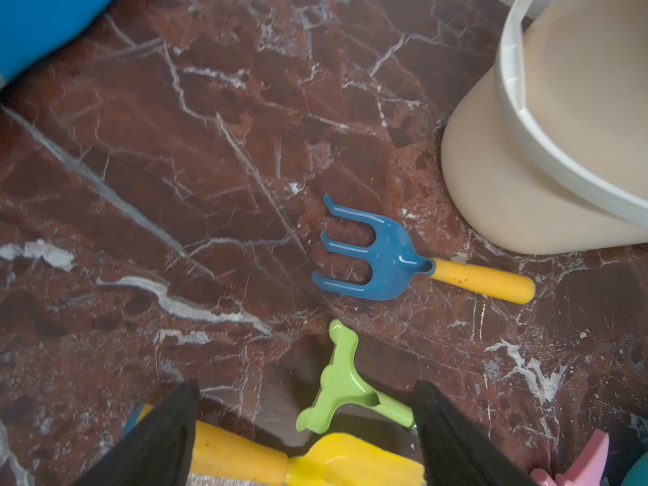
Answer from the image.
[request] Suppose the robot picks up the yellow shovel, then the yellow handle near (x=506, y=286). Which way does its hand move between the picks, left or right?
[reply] Right.
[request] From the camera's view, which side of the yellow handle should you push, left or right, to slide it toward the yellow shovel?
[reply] Right.
